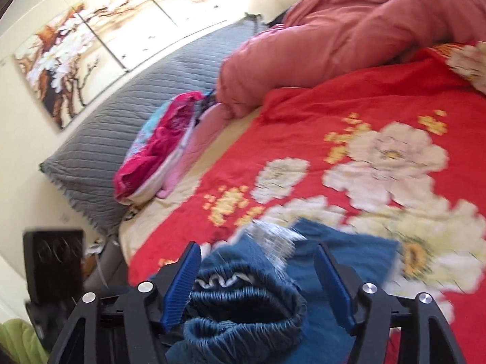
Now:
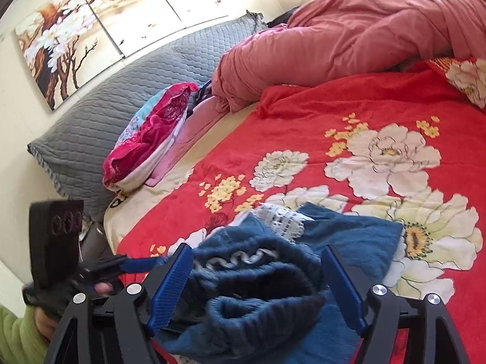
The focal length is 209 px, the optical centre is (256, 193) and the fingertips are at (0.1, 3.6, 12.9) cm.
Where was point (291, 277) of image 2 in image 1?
[261, 303]
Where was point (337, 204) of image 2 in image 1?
[334, 217]
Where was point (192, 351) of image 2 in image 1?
out of view
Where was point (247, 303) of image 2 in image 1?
[220, 325]
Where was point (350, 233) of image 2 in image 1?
[340, 252]
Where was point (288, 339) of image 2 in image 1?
[267, 360]
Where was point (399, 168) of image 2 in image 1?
[401, 173]
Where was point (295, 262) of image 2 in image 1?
[268, 287]
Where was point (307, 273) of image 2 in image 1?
[280, 299]
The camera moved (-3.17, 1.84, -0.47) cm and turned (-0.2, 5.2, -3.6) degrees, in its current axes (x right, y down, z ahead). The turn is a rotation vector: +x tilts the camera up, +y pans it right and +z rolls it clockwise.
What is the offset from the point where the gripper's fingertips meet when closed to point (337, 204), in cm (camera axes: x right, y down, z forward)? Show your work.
In image 1: (334, 217)
Lens distortion: small
Corrected for the turn = (334, 217) rotated by (0.2, -5.2, 3.6) degrees = (311, 220)
Disparity in x = 311 - 337 = -26 px
Pixels from centre = 311 - 256 = 55 px
Depth = (focal length * move right - pixels from centre * move ahead) / disparity = (209 * (-3.17) - 55 * (-0.47)) / (-26) = (-662.53 - (-25.85)) / (-26) = -636.68 / (-26) = 24.5 cm
Right of the camera ≈ 10.1 cm
Down from the camera ≈ 1.4 cm
Offset = (right, down, depth) - fingertips = (10.1, 1.4, 24.5) - (0.1, 3.6, 12.9) = (10.0, -2.2, 11.6) cm
Would the fingertips close on that exact spot? no
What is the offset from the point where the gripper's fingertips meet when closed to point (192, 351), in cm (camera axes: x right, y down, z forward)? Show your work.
In image 1: out of view, so can't triangulate
Estimated depth ≈ 11.1 cm
Right of the camera ≈ -4.6 cm
Down from the camera ≈ 11.2 cm
Offset = (right, down, depth) - fingertips = (-4.6, 11.2, 11.1) - (0.1, 3.6, 12.9) = (-4.7, 7.6, -1.8) cm
Would the fingertips close on that exact spot? no
